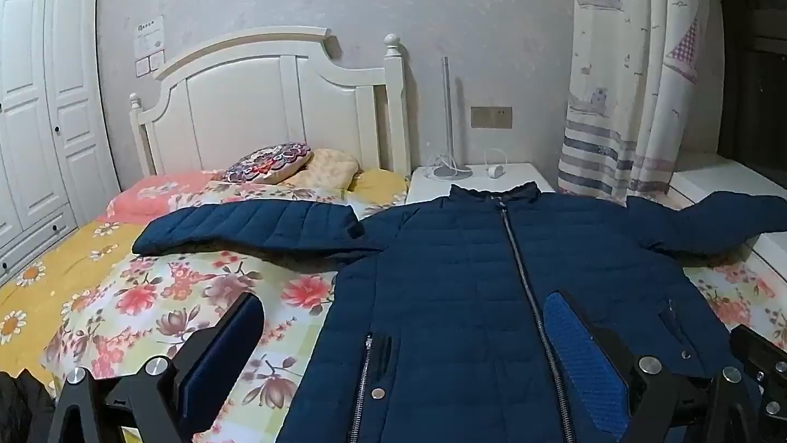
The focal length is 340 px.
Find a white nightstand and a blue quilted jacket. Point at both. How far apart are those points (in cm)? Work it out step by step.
White nightstand: at (424, 188), depth ≈ 125.3 cm
Blue quilted jacket: at (449, 404), depth ≈ 27.2 cm
Offset across the image ≈ 23.8 cm
Depth offset = 125.3 − 27.2 = 98.1 cm
Total distance = √(offset across the image² + depth offset²) = √(23.8² + 98.1²) = 100.9 cm
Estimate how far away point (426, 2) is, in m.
1.19
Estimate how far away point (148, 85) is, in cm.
140.5
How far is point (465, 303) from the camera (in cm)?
40.9
